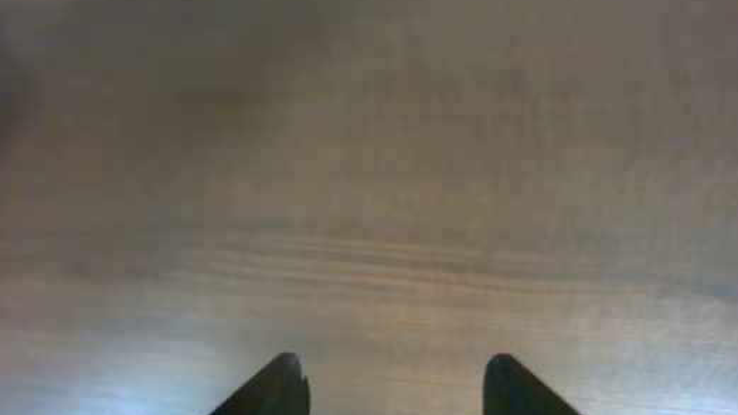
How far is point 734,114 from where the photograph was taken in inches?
11.87

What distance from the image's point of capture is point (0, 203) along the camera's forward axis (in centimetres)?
47.2

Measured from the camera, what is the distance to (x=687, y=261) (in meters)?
0.300

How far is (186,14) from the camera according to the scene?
0.437 metres

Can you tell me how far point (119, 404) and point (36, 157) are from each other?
0.253 m

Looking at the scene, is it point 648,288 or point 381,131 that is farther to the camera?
point 381,131

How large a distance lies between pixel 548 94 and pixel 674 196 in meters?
0.114

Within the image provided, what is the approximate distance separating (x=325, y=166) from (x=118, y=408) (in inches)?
11.02

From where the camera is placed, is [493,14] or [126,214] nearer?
[493,14]

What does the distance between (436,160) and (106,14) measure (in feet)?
1.189

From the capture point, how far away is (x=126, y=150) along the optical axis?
43.7 centimetres

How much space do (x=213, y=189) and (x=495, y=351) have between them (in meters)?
0.269

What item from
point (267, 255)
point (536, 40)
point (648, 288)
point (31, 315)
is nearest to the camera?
point (648, 288)

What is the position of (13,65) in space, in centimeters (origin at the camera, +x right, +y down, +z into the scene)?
(-36.5, -14.6, 48.9)

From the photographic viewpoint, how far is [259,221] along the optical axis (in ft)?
1.284

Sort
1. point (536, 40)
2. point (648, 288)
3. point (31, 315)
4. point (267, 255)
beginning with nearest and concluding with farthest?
point (648, 288), point (536, 40), point (267, 255), point (31, 315)

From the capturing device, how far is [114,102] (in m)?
0.448

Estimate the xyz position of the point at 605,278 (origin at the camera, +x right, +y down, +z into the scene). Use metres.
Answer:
(0.166, 0.050, 0.313)

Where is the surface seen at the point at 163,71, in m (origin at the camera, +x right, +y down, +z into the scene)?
(-0.190, -0.126, 0.436)

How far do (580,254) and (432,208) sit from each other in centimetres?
11.1

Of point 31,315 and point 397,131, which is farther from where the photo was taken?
point 31,315

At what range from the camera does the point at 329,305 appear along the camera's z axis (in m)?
0.367

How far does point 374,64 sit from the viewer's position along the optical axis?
0.379 m
